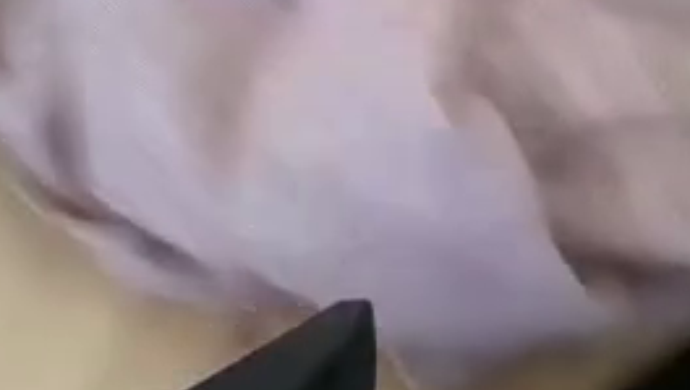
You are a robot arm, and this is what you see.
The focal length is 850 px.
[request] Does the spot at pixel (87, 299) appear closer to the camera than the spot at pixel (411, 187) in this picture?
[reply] no
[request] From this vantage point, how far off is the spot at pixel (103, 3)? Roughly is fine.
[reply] approx. 21 cm
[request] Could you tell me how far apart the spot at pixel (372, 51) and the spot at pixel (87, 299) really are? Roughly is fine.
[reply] approx. 13 cm
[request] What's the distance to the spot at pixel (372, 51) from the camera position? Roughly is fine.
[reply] approx. 18 cm
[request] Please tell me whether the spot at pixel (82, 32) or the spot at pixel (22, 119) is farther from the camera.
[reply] the spot at pixel (22, 119)
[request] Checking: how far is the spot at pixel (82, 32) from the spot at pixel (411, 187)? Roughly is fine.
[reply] approx. 9 cm
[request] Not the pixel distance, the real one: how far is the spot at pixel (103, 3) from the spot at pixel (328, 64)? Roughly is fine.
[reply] approx. 6 cm
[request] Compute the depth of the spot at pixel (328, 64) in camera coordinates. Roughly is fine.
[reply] approx. 18 cm
